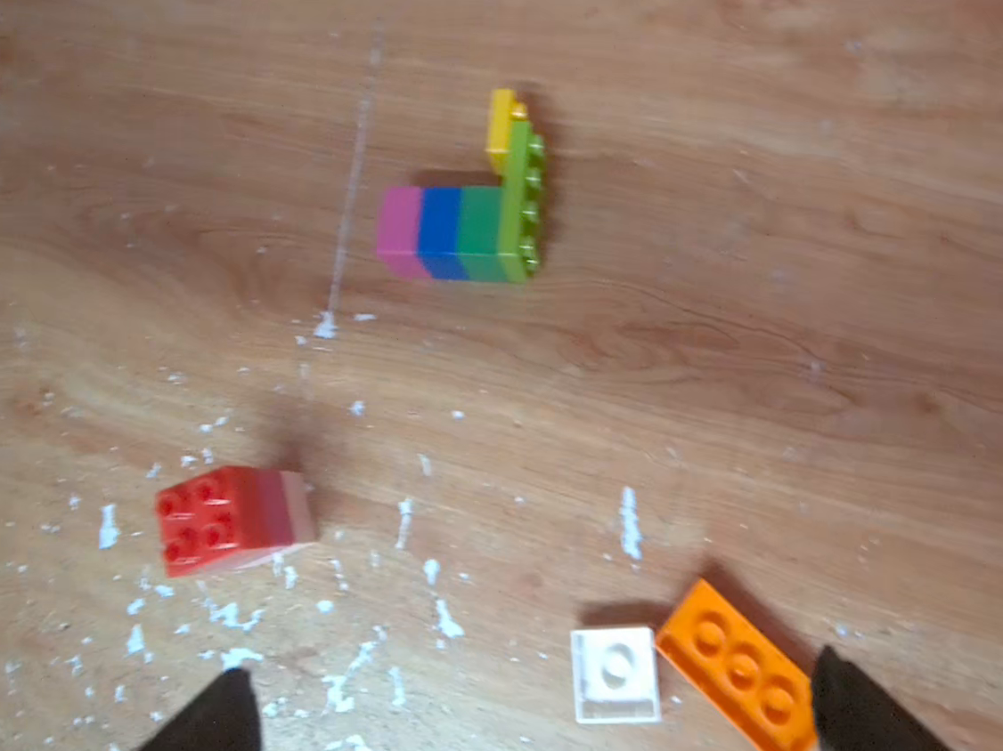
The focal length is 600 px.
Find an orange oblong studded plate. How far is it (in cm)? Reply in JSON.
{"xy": [737, 671], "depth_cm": 23.5}
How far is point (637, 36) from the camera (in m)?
0.32
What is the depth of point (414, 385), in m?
0.29
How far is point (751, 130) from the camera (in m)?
0.30
